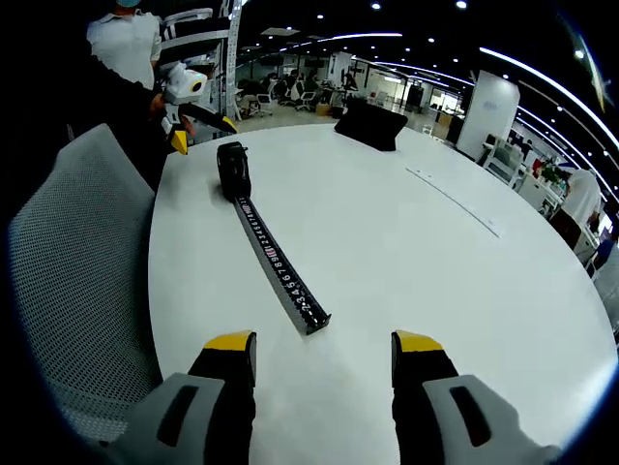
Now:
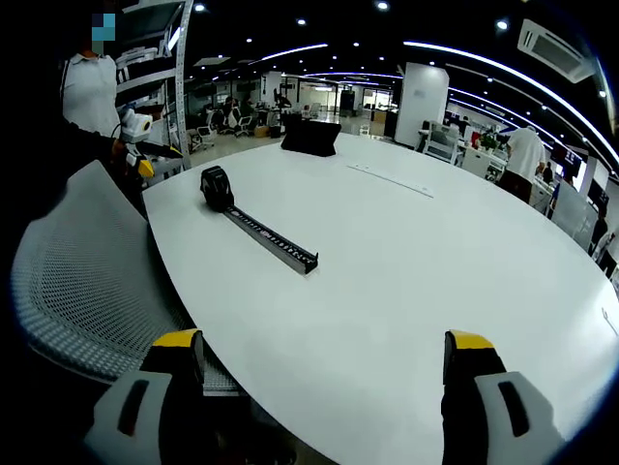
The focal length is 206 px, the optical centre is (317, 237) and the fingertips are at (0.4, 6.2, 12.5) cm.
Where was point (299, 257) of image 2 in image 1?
[304, 308]
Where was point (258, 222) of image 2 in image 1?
[268, 231]
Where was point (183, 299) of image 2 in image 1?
[150, 315]
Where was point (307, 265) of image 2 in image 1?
[311, 324]
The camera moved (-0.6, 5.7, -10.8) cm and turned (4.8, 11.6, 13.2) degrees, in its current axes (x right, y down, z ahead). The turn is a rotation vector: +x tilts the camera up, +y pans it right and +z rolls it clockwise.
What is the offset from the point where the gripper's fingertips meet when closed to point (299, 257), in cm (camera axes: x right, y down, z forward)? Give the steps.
In image 1: (304, 308)
Lens distortion: small
Without the rotation = (304, 308) rotated by (-4.8, -11.6, -13.2) degrees = (280, 336)
Disparity in y = 336 - 257 = 79 px
Pixels from centre = 336 - 237 = 99 px
Depth = (focal length * move down - pixels from centre * move ahead) / disparity = (206 * 5.7 - 99 * (-10.8)) / 79 = (1174.2 - (-1069.2)) / 79 = 2243.4 / 79 = 28.4 cm
Right of the camera = (x - centre x) * depth / focal length = (299 - 317) * 28.4 / 206 = -2.5 cm
Down from the camera = (y - centre y) * depth / focal length = (257 - 237) * 28.4 / 206 = 2.8 cm
Offset = (right, down, depth) - fingertips = (-2.5, 2.8, 28.4) - (0.4, 6.2, 12.5) = (-2.9, -3.4, 15.9) cm
If I closed now, would that point be between the fingertips? no
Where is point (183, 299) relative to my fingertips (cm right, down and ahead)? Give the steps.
In image 1: (150, 315)
Lens distortion: too large to triangulate
Estimated depth ≈ 22.4 cm
Right of the camera ≈ -18.0 cm
Down from the camera ≈ 8.3 cm
Offset = (right, down, depth) - fingertips = (-18.0, 8.3, 22.4) - (0.4, 6.2, 12.5) = (-18.4, 2.1, 9.9) cm
If I closed now, would that point be between the fingertips? no
